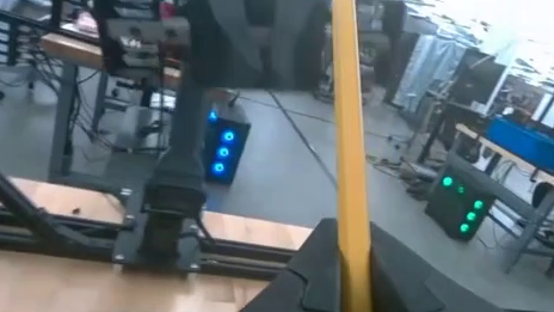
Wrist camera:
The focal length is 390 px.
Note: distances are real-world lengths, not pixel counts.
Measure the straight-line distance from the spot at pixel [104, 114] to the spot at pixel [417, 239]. That's roughly 253.7 cm.
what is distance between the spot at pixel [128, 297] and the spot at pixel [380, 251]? ~52.4 cm
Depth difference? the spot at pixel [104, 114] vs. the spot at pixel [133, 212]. About 213.5 cm further away.
